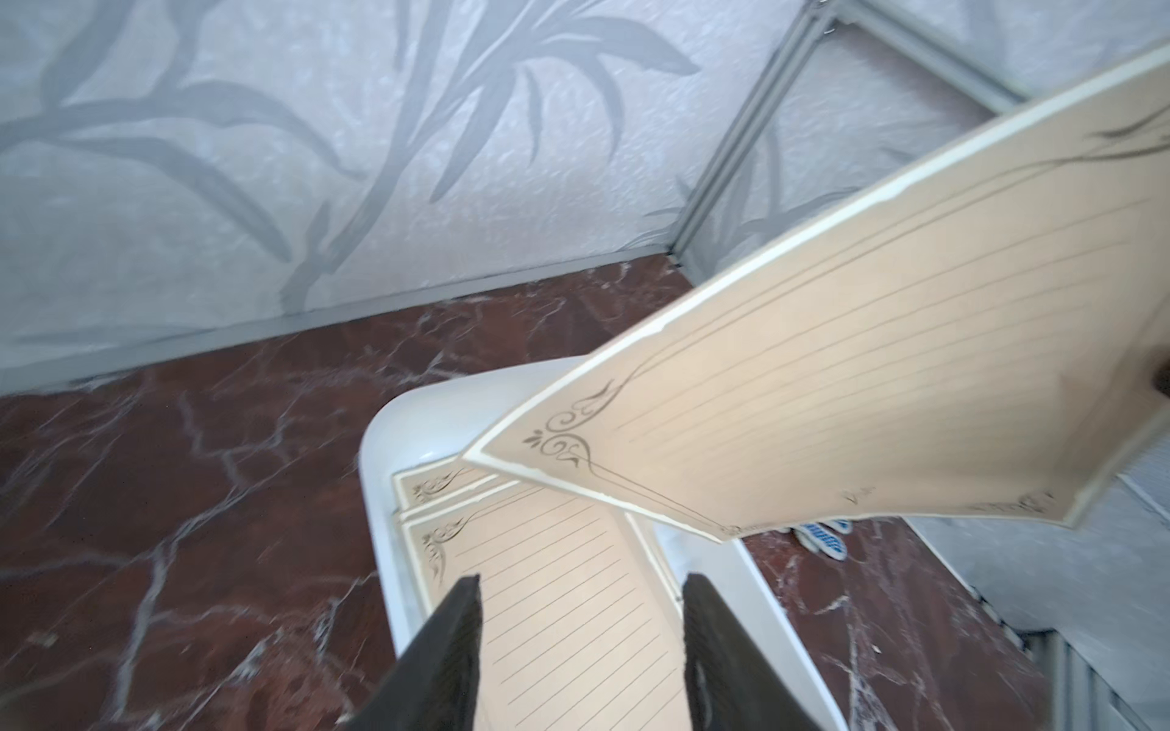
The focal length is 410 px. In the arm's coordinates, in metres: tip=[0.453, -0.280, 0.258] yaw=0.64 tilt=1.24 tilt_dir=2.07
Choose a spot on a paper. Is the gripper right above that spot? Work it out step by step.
Paper: at (920, 361)
Going straight down, the gripper lands at: (444, 702)
Gap right in the image ≈ 0.095 m
Gap up in the image ≈ 0.059 m
Image right, in the arm's axes = (cos(yaw), sin(yaw)) = (cos(0.64), sin(0.64)) = (0.802, 0.597)
Image up, in the arm's axes = (-sin(yaw), cos(yaw)) = (-0.597, 0.802)
Move = gap right × image right + gap up × image up = 0.095 × (0.802, 0.597) + 0.059 × (-0.597, 0.802) = (0.041, 0.104) m
Goal = tip + move = (0.453, -0.280) + (0.041, 0.104) = (0.494, -0.176) m
Distance to move = √(0.041² + 0.104²) = 0.112 m
Lined up (within 0.02 m)? 0.112 ≥ 0.02, so no
